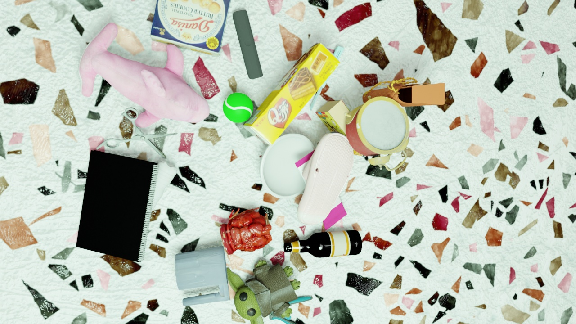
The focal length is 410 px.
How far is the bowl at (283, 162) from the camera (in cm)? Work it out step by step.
Edges: (286, 133), (286, 197)
Physical span parallel to the image plane ≈ 14.3 cm
Apparent span = 197 - 133 = 64 px
Distance = focal length × physical span / apparent span = 410 × 14.3 / 64 = 91.6 cm
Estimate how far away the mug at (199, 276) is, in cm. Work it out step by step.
Edges: (198, 250), (205, 303)
Physical span parallel to the image plane ≈ 11.7 cm
Apparent span = √((205 - 198)² + (303 - 250)²) = 53 px
Distance = focal length × physical span / apparent span = 410 × 11.7 / 53 = 90.5 cm
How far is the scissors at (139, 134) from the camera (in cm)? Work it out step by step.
Edges: (96, 148), (176, 133)
Physical span parallel to the image plane ≈ 16.8 cm
Apparent span = √((176 - 96)² + (148 - 133)²) = 81 px
Distance = focal length × physical span / apparent span = 410 × 16.8 / 81 = 85.0 cm
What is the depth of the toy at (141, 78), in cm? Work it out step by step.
Edges: (87, 45), (208, 115)
Physical span parallel to the image plane ≈ 27.4 cm
Apparent span = √((208 - 87)² + (115 - 45)²) = 140 px
Distance = focal length × physical span / apparent span = 410 × 27.4 / 140 = 80.2 cm
